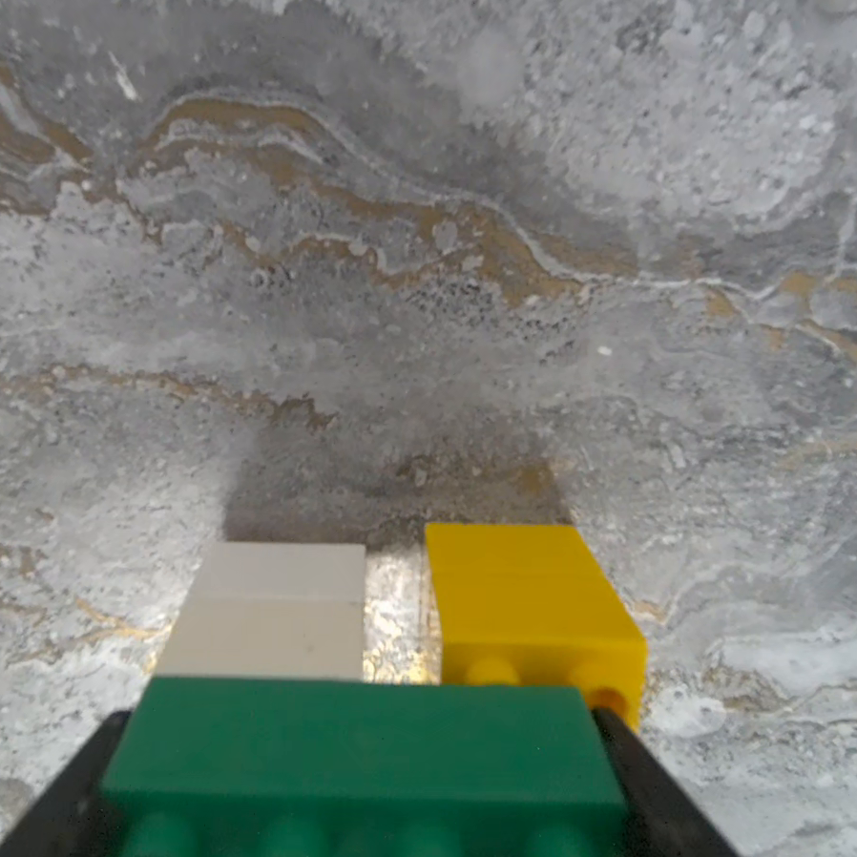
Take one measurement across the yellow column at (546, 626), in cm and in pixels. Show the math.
Physical span ≈ 3.1 cm
Opposite edges: (439, 625), (639, 628)
Apparent span = √((639 - 439)² + (628 - 625)²) = 200 px
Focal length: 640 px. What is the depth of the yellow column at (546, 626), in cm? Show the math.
Depth = focal length · physical span / apparent span = 640 · 3.1 / 200 = 9.9 cm
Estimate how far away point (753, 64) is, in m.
0.115
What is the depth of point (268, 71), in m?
0.117
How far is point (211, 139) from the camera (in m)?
0.120
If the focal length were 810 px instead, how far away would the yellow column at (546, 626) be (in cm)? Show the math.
Depth = focal length · physical span / apparent span = 810 · 3.1 / 200 = 12.6 cm
